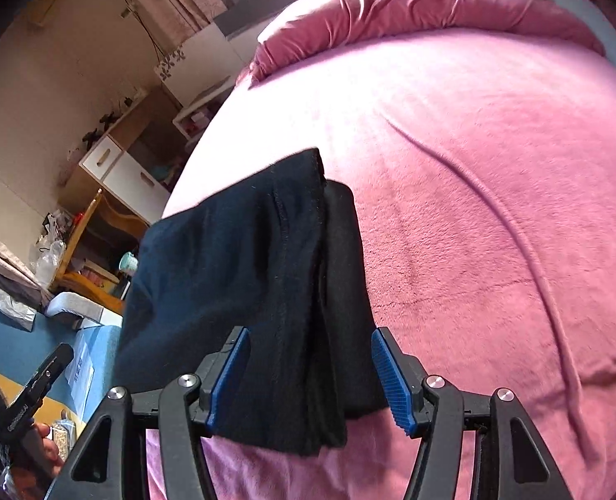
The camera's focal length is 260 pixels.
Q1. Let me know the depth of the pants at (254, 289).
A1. 0.178 m.

